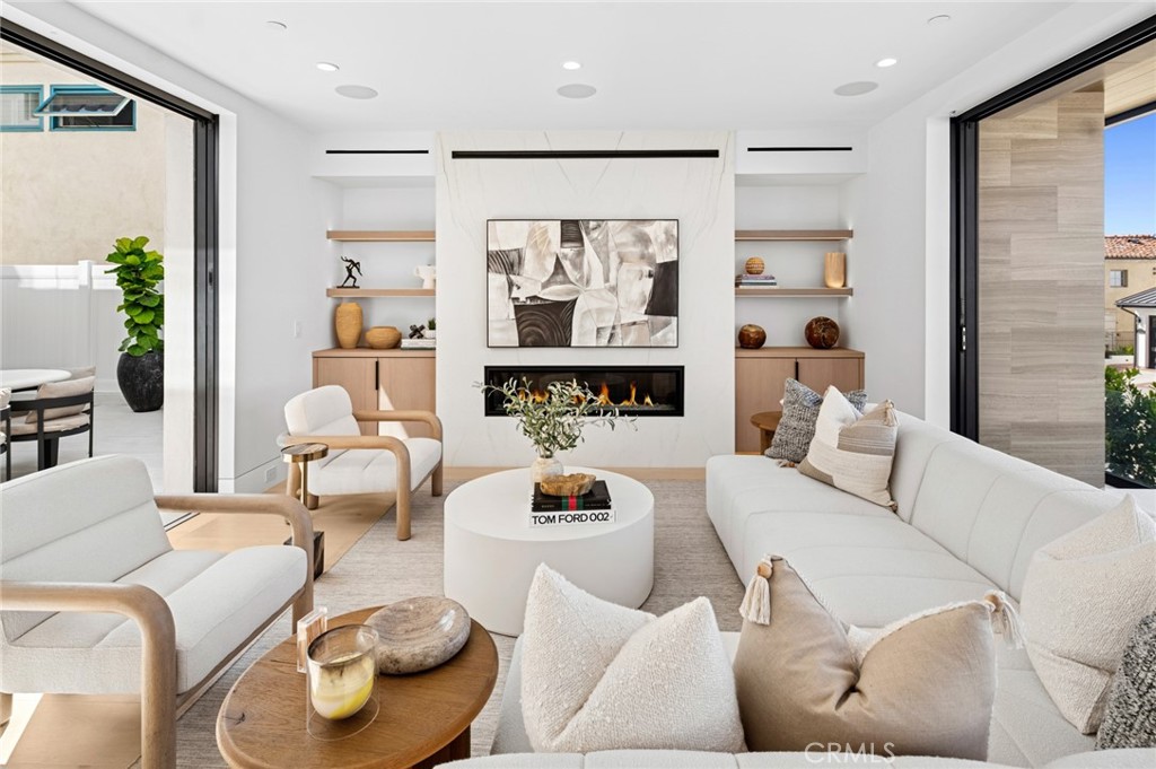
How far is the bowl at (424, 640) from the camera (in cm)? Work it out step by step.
Edge pixels: (364, 623), (472, 623)
Actual span ≈ 27.6 cm
Span in the image = 472 - 364 = 108 px
Focal length ≈ 550 px
Distance from the camera = focal length * actual span / span in the image = 550 * 27.6 / 108 = 140.6 cm
